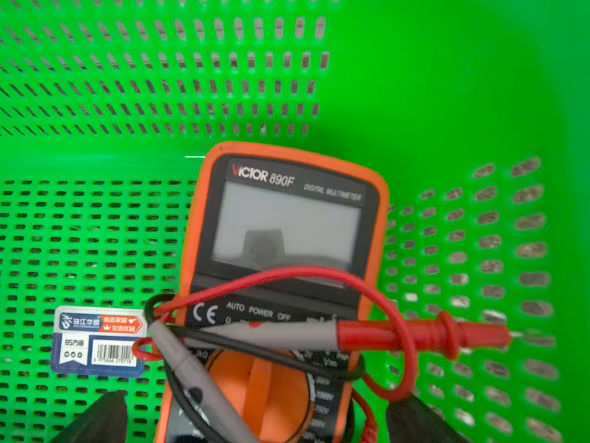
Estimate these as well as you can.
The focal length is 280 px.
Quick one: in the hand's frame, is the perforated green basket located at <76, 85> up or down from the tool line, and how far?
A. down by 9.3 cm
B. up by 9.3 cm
B.
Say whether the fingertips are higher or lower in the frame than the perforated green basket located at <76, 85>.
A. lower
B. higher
A.
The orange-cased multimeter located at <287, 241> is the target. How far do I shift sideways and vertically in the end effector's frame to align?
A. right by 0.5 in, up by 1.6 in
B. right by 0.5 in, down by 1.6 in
A.
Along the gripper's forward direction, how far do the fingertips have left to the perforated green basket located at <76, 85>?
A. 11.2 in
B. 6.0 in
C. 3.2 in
C.
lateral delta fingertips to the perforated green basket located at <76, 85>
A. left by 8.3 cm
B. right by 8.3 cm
A.
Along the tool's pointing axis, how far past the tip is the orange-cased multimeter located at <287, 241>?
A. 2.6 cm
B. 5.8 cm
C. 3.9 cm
C.
